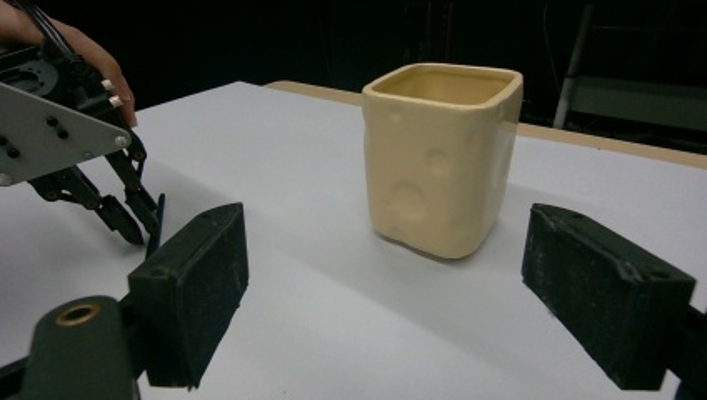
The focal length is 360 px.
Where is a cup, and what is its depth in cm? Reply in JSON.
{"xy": [442, 157], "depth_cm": 20.1}
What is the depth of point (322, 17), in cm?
151.3
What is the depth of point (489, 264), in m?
0.245
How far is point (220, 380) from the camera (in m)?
0.187
